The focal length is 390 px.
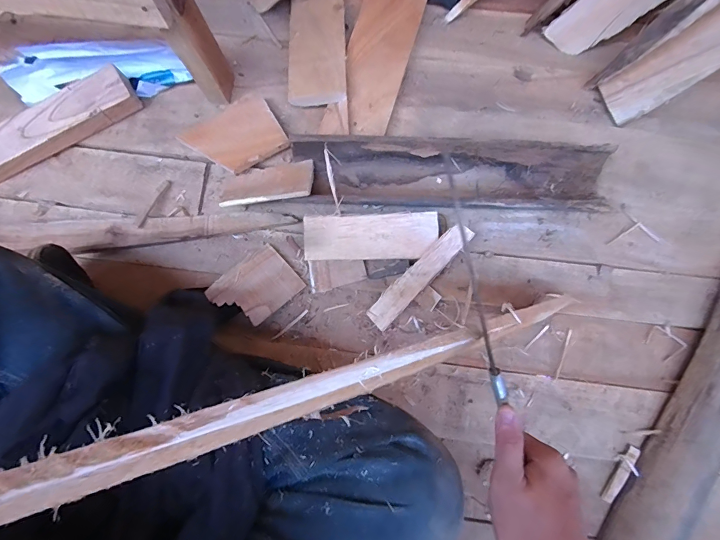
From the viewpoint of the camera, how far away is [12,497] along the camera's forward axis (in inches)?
5.24

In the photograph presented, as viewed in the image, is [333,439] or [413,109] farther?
[413,109]

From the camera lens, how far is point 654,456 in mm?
470

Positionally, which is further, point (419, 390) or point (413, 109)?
point (413, 109)

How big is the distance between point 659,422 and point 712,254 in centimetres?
24.6

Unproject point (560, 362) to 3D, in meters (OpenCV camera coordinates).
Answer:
(0.265, 0.122, 0.515)

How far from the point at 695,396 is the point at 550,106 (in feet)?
1.44

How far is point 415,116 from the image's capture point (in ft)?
1.95

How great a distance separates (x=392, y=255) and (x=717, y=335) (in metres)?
0.42

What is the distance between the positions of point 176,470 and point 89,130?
51.0 cm

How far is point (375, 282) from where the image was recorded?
54.0 cm

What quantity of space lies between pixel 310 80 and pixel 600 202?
43.2 centimetres

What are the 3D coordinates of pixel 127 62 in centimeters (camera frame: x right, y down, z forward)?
(-35.2, -31.3, 59.1)

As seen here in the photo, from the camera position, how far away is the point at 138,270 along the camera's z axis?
573 millimetres

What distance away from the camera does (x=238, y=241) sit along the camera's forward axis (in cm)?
55.7

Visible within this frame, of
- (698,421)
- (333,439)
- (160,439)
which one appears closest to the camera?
(160,439)

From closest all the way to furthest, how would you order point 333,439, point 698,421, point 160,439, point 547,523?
point 160,439 < point 547,523 < point 333,439 < point 698,421

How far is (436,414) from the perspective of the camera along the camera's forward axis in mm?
502

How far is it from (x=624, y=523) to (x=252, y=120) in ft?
2.32

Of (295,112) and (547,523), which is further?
(295,112)

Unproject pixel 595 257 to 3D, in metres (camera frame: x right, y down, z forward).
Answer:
(0.326, -0.017, 0.544)

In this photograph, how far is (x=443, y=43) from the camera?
620 mm

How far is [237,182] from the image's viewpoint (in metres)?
0.57
